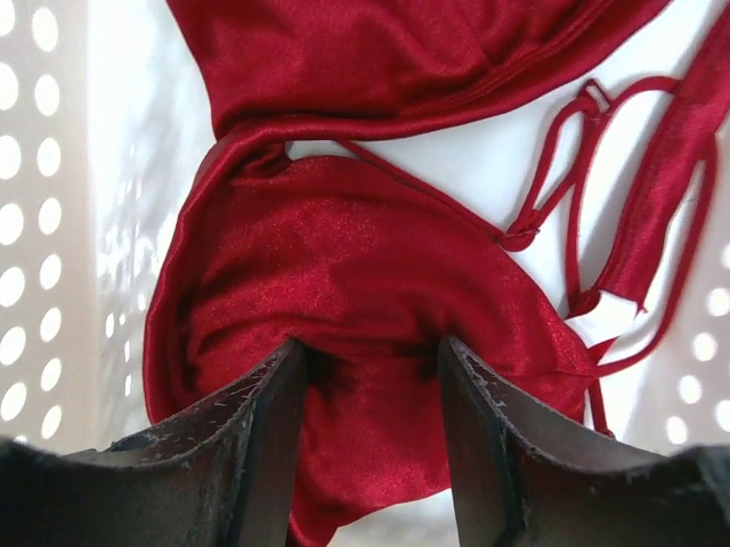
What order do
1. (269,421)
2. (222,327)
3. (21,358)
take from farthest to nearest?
(222,327) → (21,358) → (269,421)

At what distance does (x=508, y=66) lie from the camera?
0.446ft

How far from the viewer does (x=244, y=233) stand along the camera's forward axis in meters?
0.147

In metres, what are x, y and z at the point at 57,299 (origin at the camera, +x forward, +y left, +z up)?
(0.137, 0.084, -0.007)

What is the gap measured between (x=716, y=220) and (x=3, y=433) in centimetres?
20.6

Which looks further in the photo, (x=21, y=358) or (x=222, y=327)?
(x=222, y=327)

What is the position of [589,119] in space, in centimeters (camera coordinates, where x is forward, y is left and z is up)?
(14.7, -6.8, 4.7)

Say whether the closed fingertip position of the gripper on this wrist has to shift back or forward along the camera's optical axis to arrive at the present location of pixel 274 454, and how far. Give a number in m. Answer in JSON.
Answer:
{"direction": "back", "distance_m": 0.050}

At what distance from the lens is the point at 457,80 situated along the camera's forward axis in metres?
0.136

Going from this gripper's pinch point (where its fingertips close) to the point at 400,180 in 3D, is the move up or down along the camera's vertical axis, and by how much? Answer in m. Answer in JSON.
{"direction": "up", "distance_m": 0.050}

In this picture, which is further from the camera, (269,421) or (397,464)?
(397,464)

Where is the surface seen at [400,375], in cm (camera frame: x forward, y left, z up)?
(15.5, -1.1, -3.2)

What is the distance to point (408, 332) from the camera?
150 millimetres

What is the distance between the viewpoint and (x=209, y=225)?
148mm

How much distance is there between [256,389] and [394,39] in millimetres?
97

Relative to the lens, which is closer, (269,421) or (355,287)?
(269,421)

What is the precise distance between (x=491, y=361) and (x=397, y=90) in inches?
3.40

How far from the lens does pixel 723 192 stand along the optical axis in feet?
0.480

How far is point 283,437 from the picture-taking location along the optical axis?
0.356 feet

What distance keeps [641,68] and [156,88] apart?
0.143m

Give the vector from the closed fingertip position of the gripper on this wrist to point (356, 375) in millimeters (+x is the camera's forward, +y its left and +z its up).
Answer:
(6, 5, -10)

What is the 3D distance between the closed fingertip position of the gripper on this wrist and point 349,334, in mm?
8

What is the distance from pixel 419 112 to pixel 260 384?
87 mm

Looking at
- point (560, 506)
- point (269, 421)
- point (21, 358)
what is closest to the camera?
point (560, 506)

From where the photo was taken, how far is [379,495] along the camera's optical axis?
16.4 cm

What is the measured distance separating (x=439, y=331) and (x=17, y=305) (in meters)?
0.111

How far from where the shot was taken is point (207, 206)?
0.480ft
